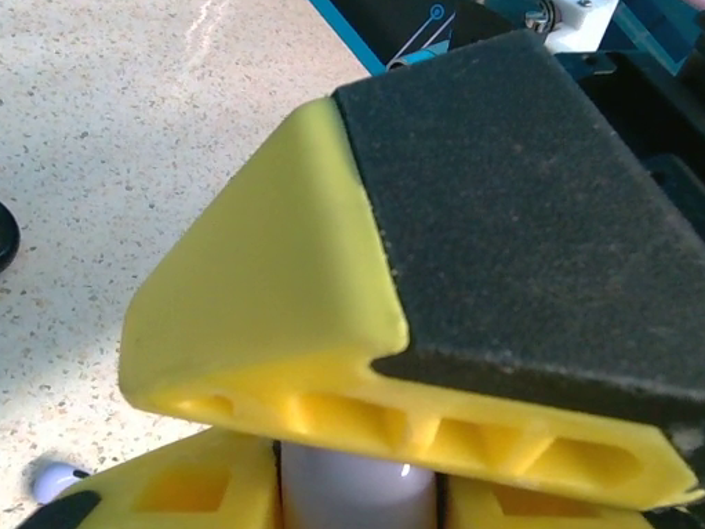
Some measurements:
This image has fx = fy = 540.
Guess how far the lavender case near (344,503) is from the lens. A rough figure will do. 62 mm
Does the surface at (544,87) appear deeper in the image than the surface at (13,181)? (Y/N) N
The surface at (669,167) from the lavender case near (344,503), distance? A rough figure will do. 56 mm
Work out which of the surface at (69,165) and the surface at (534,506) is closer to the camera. The surface at (534,506)
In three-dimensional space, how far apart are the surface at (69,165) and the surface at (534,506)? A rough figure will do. 329 mm
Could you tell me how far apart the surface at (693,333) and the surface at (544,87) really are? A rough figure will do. 34 mm
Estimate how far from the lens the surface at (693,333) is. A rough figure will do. 43 mm
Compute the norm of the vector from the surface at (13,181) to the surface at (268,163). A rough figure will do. 292 mm
